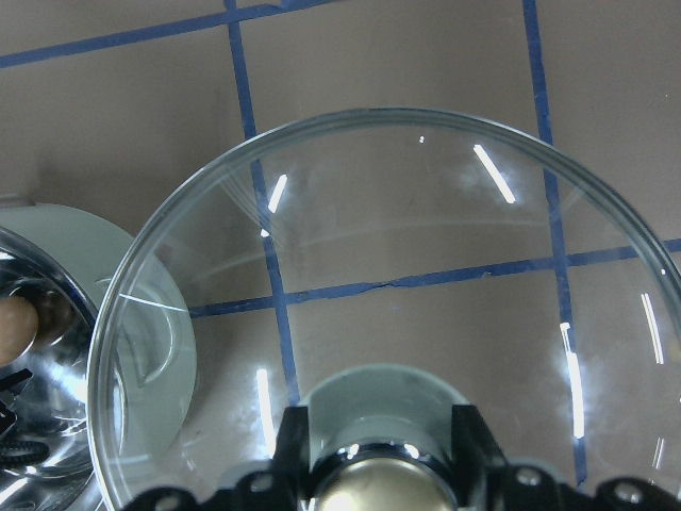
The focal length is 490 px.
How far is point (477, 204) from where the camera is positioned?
40.2cm

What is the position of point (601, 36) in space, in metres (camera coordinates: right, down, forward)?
(0.199, -0.169, 0.383)

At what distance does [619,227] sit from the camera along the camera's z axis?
0.19 m

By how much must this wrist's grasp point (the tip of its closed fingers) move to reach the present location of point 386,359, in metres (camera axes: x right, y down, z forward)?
(0.023, 0.031, 0.260)

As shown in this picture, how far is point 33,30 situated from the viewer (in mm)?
414

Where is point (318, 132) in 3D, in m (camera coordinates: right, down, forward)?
(-0.012, -0.049, 0.203)

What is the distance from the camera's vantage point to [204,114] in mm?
411

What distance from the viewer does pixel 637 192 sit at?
39.2cm

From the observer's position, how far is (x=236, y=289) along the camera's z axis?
0.42m

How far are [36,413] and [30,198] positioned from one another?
7.22 inches

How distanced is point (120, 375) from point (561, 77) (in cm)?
37.3

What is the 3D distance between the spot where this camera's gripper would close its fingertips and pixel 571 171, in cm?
12.2

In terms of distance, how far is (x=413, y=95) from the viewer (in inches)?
15.65

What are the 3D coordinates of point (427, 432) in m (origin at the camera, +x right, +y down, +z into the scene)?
(0.024, 0.054, 0.147)

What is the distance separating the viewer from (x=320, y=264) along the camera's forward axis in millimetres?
416

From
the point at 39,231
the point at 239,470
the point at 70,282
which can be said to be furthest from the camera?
the point at 239,470

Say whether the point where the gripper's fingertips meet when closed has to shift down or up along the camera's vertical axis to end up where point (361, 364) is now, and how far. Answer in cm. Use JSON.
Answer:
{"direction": "down", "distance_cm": 3.6}

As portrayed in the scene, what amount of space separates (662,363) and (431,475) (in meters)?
0.36

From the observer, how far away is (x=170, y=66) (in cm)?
40.9

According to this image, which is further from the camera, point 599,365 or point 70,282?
point 599,365

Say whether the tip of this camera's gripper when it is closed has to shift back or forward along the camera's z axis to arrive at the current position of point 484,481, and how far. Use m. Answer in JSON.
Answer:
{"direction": "back", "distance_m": 0.041}

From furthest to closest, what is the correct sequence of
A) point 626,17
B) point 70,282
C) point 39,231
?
point 626,17 > point 39,231 > point 70,282

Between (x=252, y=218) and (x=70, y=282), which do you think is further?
(x=252, y=218)

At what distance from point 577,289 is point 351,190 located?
0.20 m

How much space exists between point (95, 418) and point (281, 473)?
5.10 inches

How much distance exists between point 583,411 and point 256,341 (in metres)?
0.28
